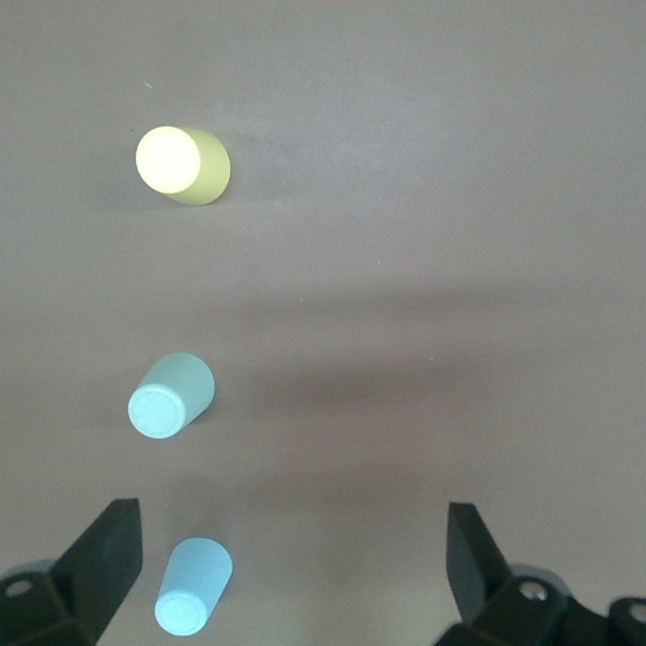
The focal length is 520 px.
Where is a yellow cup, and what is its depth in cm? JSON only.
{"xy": [181, 164], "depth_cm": 45.1}
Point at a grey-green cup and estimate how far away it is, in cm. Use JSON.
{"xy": [170, 396], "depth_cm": 49.2}
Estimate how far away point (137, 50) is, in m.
0.508
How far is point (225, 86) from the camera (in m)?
0.514
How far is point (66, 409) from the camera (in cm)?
59.1
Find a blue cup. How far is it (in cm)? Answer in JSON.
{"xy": [193, 588], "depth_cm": 55.5}
